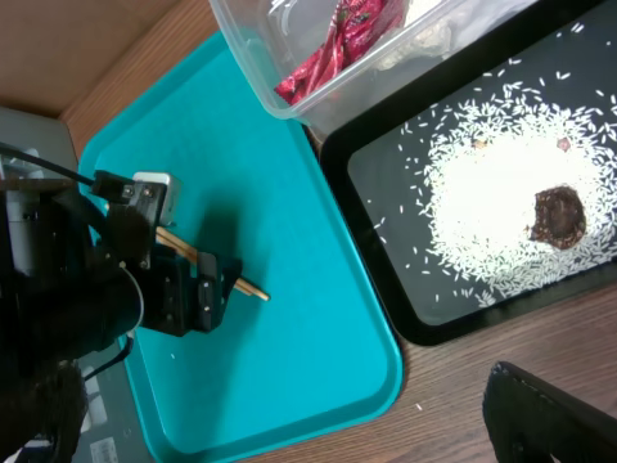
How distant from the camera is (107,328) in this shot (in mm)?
280

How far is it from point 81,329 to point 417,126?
0.984 feet

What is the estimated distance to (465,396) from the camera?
0.33 m

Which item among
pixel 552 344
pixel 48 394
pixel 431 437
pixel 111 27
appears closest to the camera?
pixel 48 394

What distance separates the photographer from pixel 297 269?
1.305 ft

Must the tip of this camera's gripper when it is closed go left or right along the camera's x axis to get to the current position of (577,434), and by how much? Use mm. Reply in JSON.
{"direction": "right", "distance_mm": 49}

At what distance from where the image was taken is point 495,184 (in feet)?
1.08

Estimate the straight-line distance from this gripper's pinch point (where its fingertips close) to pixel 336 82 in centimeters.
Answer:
23.3

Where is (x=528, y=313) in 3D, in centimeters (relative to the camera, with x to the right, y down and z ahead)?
(16.3, 6.0, 31.8)

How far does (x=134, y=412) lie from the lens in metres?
0.45

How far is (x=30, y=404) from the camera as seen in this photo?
0.237 feet

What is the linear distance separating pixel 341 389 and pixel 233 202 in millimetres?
211

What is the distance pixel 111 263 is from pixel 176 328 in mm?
74

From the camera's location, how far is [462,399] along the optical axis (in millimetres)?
333

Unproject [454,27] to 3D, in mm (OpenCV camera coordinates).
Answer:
(100, -140, 291)

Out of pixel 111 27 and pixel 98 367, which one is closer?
pixel 98 367

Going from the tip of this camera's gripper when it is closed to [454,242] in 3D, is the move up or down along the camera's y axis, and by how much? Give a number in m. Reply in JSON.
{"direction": "up", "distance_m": 0.026}

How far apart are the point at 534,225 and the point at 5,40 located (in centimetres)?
55.9

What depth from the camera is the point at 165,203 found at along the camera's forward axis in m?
0.33

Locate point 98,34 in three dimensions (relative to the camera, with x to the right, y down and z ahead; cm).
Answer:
(-25.4, -23.8, 48.4)

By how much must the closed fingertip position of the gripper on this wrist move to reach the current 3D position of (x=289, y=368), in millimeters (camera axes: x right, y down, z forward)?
(-12, 95, 299)

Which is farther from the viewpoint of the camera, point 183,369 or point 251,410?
point 183,369

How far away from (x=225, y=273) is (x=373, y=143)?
17.9cm

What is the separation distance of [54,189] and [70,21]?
32.7cm

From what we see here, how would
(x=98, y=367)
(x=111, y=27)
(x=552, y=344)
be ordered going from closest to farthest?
(x=552, y=344)
(x=98, y=367)
(x=111, y=27)

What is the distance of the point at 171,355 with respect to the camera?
453 mm

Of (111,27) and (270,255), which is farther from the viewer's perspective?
(111,27)
